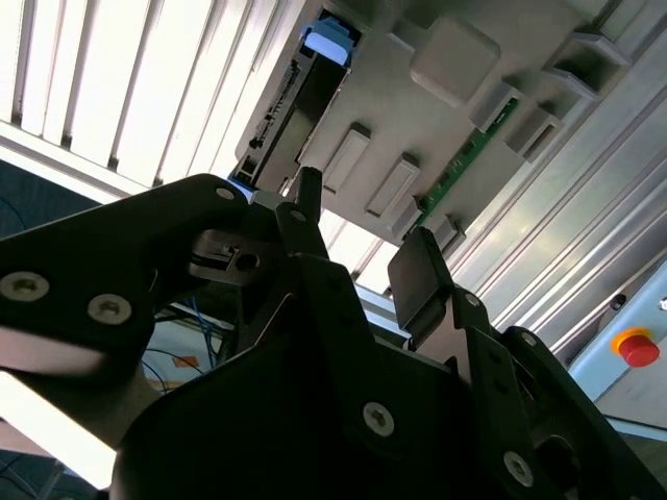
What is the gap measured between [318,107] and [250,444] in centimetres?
14.2

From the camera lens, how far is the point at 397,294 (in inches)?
5.96

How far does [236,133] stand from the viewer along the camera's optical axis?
33.5 centimetres

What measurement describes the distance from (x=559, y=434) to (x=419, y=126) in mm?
258

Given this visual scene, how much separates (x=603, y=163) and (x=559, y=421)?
31.0cm

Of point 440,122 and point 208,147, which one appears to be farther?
point 208,147

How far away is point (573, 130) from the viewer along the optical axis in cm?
32.4

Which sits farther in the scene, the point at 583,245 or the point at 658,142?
the point at 583,245

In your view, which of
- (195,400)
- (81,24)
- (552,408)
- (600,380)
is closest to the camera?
(195,400)

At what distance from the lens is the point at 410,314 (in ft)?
0.446

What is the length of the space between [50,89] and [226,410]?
36.1cm

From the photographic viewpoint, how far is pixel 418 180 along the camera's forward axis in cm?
34.0

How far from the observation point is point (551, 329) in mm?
431

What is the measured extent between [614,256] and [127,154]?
0.447 m

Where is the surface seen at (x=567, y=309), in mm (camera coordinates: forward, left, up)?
(416, -239, -63)

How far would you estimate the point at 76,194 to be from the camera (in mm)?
1271

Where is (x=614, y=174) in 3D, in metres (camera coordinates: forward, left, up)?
(0.341, -0.235, 0.061)

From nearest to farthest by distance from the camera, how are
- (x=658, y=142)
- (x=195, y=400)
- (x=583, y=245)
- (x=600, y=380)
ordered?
(x=195, y=400)
(x=658, y=142)
(x=583, y=245)
(x=600, y=380)

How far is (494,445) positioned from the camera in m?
0.071

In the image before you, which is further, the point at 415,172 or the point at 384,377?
the point at 415,172

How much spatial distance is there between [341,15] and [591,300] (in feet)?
1.174

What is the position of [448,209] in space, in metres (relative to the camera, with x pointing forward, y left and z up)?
(0.353, -0.100, 0.032)

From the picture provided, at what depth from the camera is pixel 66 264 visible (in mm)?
69
